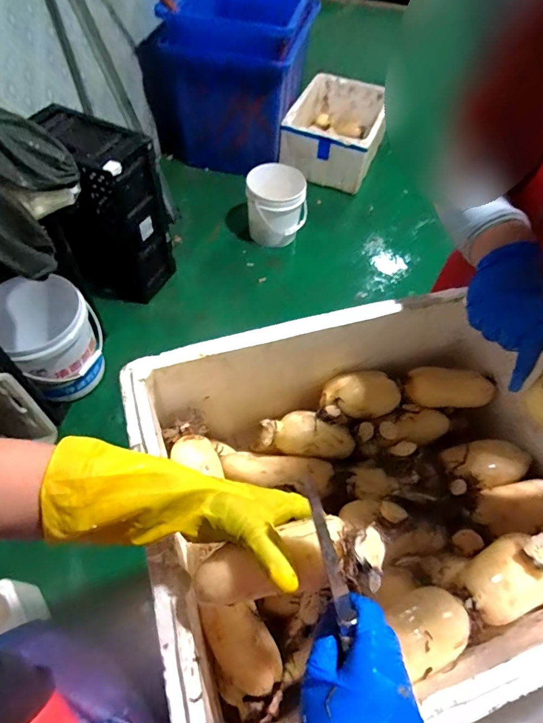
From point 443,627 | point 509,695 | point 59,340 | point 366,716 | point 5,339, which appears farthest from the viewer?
point 5,339

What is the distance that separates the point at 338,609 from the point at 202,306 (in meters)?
1.44

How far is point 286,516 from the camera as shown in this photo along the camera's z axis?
385mm

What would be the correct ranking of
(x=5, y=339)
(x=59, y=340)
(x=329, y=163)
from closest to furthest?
(x=59, y=340) < (x=5, y=339) < (x=329, y=163)

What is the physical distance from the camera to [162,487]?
359 millimetres

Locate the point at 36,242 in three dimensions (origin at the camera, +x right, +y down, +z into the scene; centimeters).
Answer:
(-55.1, -27.8, 99.5)

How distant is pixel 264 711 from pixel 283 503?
270 mm

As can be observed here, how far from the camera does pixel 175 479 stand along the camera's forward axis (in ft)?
1.19

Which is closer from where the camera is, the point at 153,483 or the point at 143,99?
the point at 153,483

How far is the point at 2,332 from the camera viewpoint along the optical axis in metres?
1.29

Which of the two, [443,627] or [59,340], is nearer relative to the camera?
[443,627]

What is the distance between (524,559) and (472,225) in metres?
0.38

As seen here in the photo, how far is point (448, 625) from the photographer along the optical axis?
444 mm

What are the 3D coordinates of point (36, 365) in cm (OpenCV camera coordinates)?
(-65.2, 1.1, 118.0)

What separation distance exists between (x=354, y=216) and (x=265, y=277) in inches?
28.35

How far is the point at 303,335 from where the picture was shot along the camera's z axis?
56.6 cm

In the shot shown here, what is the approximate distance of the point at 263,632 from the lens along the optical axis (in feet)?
1.60

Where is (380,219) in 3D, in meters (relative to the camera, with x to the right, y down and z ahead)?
(0.532, -0.697, 2.084)

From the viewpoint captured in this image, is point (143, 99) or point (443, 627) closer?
point (443, 627)

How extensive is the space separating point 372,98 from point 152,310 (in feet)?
4.92

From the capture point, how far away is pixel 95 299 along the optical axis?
1.53m

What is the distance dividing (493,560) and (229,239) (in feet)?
5.11

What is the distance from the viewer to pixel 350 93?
2.05 m
